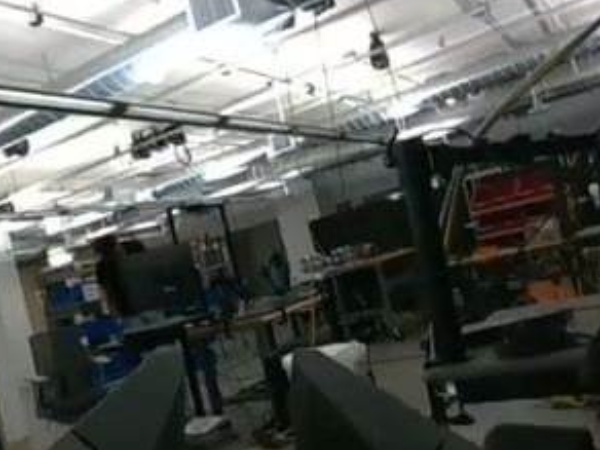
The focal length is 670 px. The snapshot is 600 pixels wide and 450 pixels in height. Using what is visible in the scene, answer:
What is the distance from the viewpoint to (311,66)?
5916 mm

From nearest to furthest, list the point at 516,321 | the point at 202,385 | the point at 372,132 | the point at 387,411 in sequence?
the point at 387,411 → the point at 516,321 → the point at 202,385 → the point at 372,132

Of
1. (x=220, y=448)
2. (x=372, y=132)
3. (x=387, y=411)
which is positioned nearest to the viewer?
(x=387, y=411)

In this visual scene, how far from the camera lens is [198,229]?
5.680 metres

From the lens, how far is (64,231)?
17.991ft

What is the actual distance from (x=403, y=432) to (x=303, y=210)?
5.798m

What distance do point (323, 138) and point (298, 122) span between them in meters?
0.256

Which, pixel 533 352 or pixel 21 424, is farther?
pixel 21 424

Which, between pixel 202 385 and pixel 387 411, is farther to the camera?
pixel 202 385

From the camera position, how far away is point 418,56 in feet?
19.665

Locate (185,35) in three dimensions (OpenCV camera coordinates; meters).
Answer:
(-0.733, -1.197, 4.218)

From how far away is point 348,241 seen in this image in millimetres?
5362

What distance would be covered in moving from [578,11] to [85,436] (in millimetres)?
6567

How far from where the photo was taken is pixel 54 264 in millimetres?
5397

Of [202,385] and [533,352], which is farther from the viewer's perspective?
[202,385]

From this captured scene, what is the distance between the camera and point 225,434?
4649 millimetres

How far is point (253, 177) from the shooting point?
5.835m

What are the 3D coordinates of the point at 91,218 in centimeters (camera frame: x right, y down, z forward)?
(-180.3, -5.8, 555.7)

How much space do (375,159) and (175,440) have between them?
604.7 centimetres

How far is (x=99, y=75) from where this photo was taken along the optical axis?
4437mm

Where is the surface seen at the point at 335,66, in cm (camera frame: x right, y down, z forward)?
(27.7, -136.4, 598.8)

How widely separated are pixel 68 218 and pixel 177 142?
3.788 feet

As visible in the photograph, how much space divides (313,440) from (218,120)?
220.57 inches
